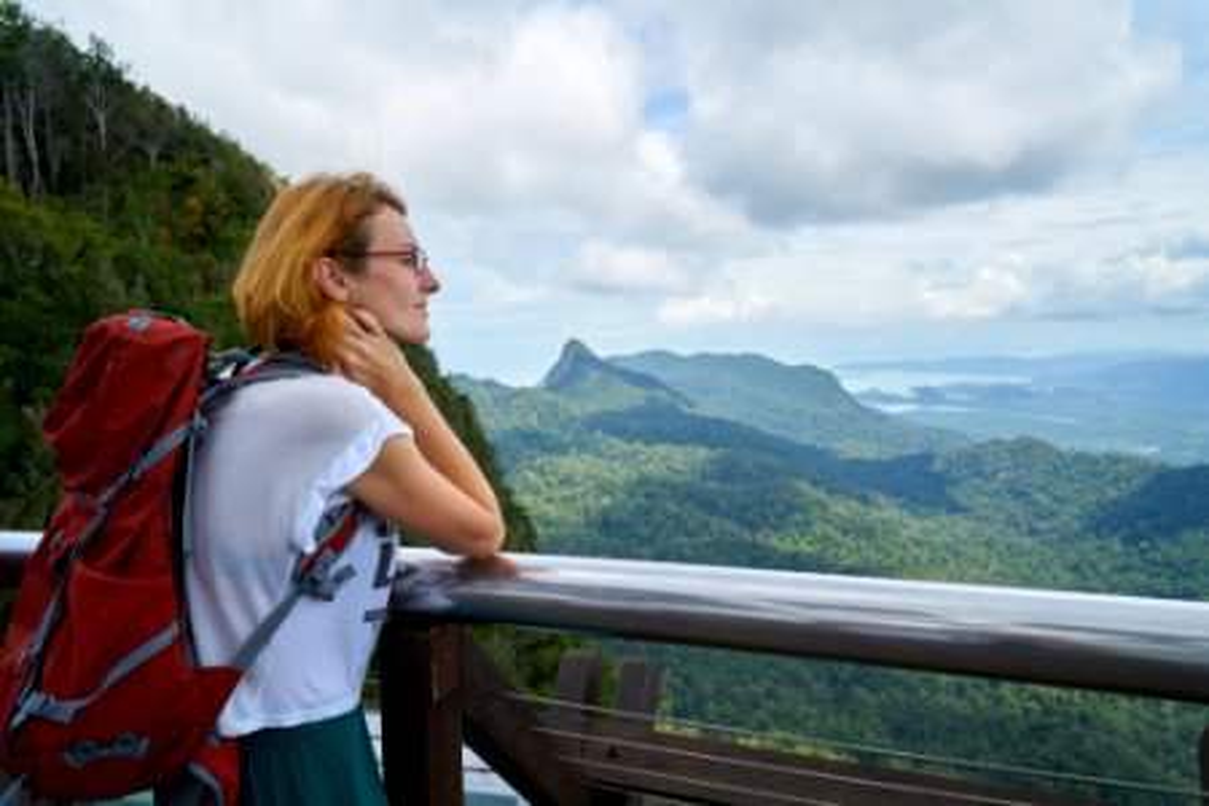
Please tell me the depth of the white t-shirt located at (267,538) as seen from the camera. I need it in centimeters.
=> Roughly 216.7 centimeters.
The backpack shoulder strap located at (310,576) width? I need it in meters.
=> The backpack shoulder strap located at (310,576): about 0.065 meters.
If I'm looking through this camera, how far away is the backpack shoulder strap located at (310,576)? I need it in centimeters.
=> Approximately 217.7 centimeters.
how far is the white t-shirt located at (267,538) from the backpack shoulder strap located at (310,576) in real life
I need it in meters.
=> About 0.077 meters.
